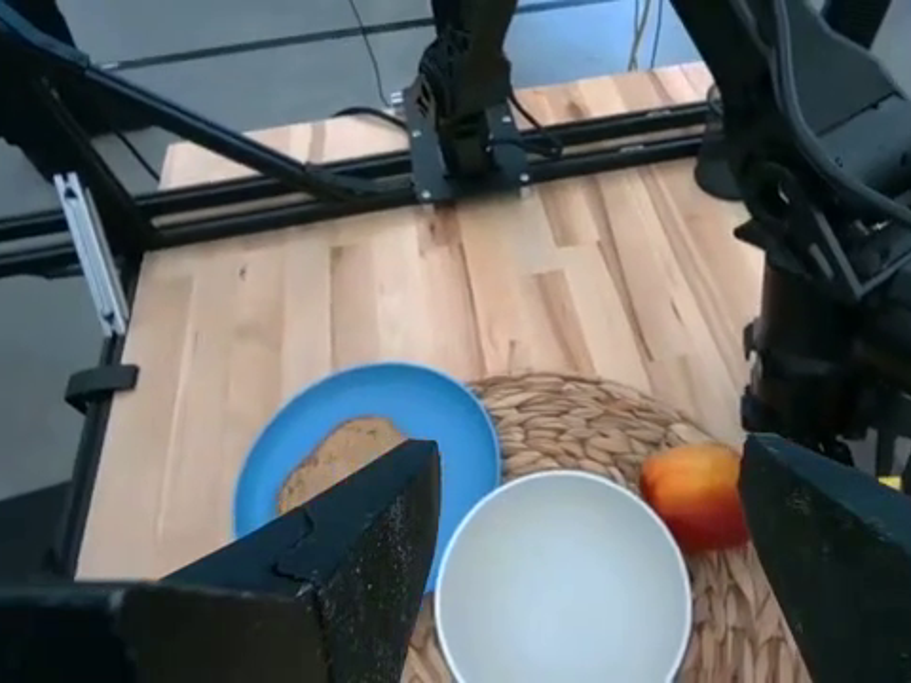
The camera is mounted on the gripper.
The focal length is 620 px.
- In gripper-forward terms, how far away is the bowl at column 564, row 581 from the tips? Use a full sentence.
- The forward offset of the bowl at column 564, row 581 from the gripper's fingertips along the gripper's axis is 233mm.
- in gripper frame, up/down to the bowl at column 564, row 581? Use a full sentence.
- In the gripper's frame, the bowl at column 564, row 581 sits relative to its pointing line, up or down, at 236mm down.
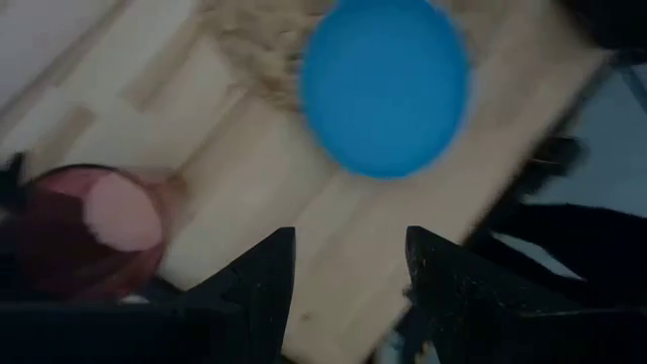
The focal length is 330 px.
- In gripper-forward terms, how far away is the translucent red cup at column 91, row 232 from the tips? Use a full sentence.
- The forward offset of the translucent red cup at column 91, row 232 from the gripper's fingertips along the gripper's axis is 205mm.
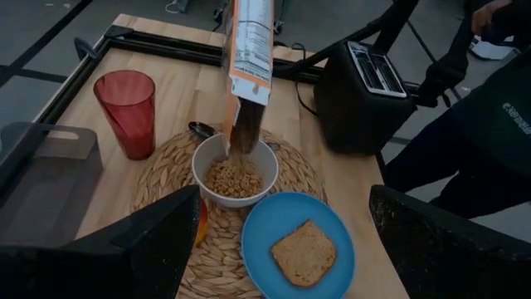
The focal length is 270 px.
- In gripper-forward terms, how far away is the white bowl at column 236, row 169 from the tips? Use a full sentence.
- The forward offset of the white bowl from the gripper's fingertips along the gripper's axis is 352mm.
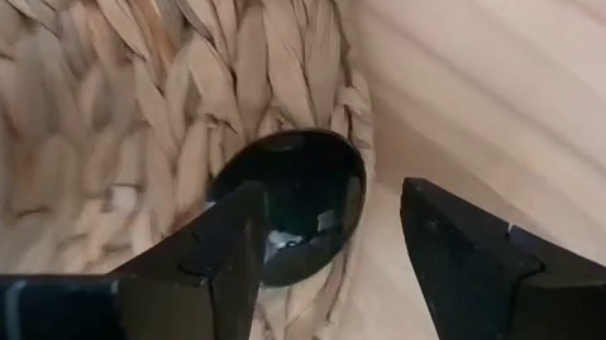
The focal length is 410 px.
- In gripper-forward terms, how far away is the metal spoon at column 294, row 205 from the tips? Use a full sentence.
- The forward offset of the metal spoon at column 294, row 205 from the gripper's fingertips along the gripper's axis is 15mm.
